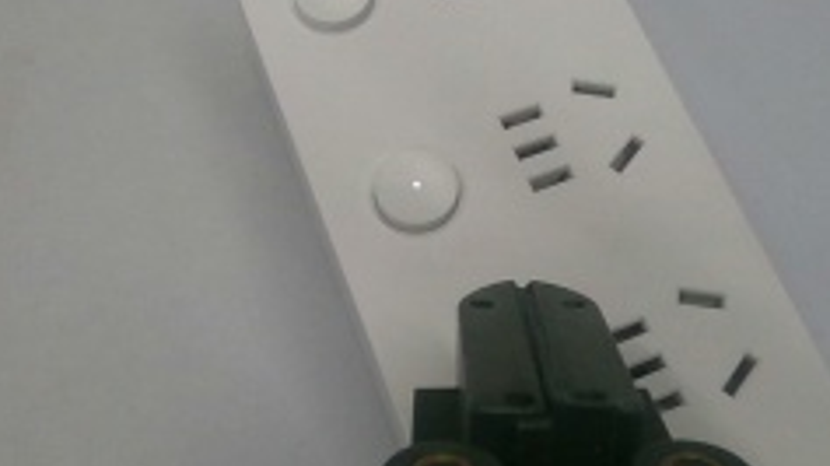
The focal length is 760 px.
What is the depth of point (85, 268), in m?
0.155
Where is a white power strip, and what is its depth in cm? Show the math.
Location: (506, 159)
Endpoints: (373, 357), (718, 169)
Span in the image = √((718 - 373)² + (357 - 169)²) = 393 px
Real span ≈ 6.6 cm
Depth = focal length × real span / span in the image = 760 × 6.6 / 393 = 12.8 cm
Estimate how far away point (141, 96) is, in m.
0.167
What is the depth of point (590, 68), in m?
0.134
